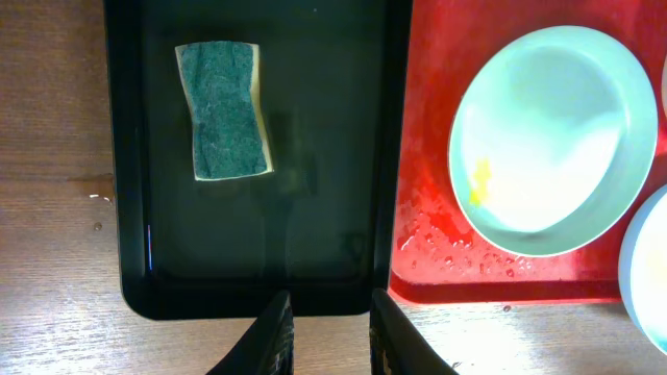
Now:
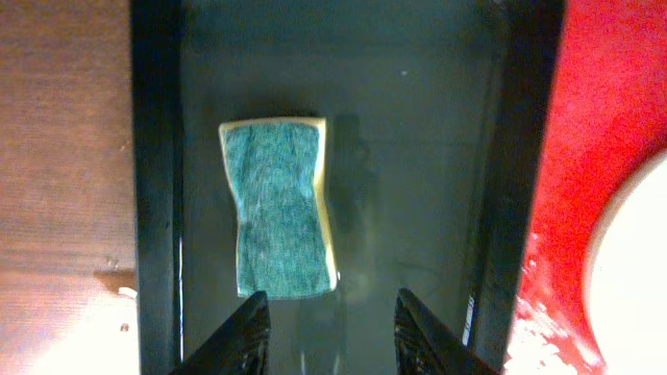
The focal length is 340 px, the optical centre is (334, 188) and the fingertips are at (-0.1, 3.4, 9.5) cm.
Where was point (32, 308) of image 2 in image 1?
[12, 212]
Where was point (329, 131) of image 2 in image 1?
[262, 55]
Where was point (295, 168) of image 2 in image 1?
[236, 77]
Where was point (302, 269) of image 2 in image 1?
[244, 155]
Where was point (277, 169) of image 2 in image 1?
[222, 76]
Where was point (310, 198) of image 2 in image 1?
[248, 102]
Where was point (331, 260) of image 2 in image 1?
[267, 152]
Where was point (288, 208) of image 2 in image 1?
[231, 108]
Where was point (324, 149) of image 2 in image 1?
[258, 66]
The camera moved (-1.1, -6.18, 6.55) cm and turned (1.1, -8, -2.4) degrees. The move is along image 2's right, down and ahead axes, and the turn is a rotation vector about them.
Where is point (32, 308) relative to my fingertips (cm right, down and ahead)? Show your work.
Match in image 1: (12, 212)
Lens distortion: small
Corrected for the turn = (12, 212) rotated by (-1.1, 8, 2.4) degrees = (91, 204)
Shift in y = 204 - 308 = -104 px
Pixels from centre = 204 - 188 = 16 px
Depth = (focal length * move down - pixels from centre * move ahead) / shift = (340 * (-6.18) - 16 * 6.55) / (-104) = (-2101.2 - 104.8) / (-104) = -2206 / (-104) = 21.2 cm
Right of the camera: about -19.1 cm
Down from the camera: about 7.6 cm
From the fingertips = (right, down, depth) - fingertips = (-19.1, 7.6, 21.2) - (-0.1, 3.4, 9.5) = (-19.0, 4.2, 11.7) cm
Is that point where the fingertips would close? no
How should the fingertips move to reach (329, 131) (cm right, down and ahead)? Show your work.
Match in image 1: (262, 55)
Lens distortion: small
Corrected for the turn = (262, 55) rotated by (-1.1, 8, 2.4) degrees = (316, 63)
Shift in y = 63 - 131 = -68 px
Pixels from centre = 63 - 188 = -125 px
Depth = (focal length * move down - pixels from centre * move ahead) / shift = (340 * (-6.18) - (-125) * 6.55) / (-68) = (-2101.2 - (-818.75)) / (-68) = -1282.45 / (-68) = 18.9 cm
Right of the camera = (x - centre x) * depth / focal length = (329 - 334) * 18.9 / 340 = -0.3 cm
Down from the camera = (y - centre y) * depth / focal length = (131 - 188) * 18.9 / 340 = -3.2 cm
From the fingertips = (right, down, depth) - fingertips = (-0.3, -3.2, 18.9) - (-0.1, 3.4, 9.5) = (-0.2, -6.6, 9.4) cm
Is that point where the fingertips would close? no
